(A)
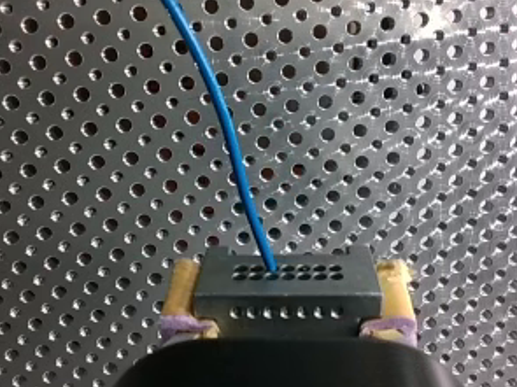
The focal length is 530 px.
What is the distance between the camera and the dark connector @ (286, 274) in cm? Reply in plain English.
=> About 10.6 centimetres.
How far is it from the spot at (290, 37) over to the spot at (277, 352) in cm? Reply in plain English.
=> I'd say 24.8 centimetres.
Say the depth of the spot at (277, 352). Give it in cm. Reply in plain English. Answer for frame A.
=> Roughly 8.0 centimetres from the viewpoint.
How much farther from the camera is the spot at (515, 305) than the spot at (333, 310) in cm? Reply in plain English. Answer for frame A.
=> Close to 24.4 centimetres.
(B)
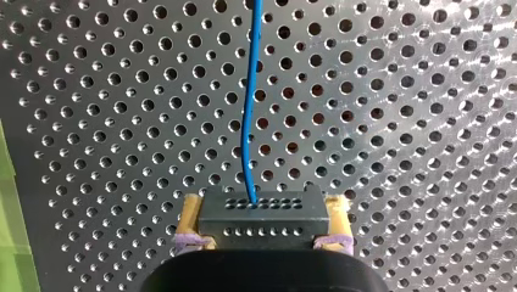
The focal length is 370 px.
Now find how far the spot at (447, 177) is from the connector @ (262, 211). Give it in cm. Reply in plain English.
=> Roughly 20.1 centimetres in a straight line.
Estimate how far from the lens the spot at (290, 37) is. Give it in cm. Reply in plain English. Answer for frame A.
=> Somewhere near 30.0 centimetres.
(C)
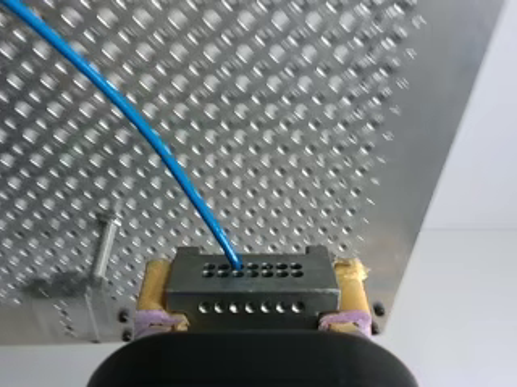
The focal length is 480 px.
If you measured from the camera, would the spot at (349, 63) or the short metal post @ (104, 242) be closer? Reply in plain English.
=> The spot at (349, 63) is in front.
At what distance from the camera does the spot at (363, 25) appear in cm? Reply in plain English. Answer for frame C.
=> About 27.9 centimetres from the camera.
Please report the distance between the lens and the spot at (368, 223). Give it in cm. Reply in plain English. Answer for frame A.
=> 33.0 centimetres, roughly.
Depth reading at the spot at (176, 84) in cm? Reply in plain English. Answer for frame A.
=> About 30.1 centimetres.
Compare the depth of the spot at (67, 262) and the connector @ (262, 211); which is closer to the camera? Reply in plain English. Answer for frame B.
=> Pretty sure it's the connector @ (262, 211).
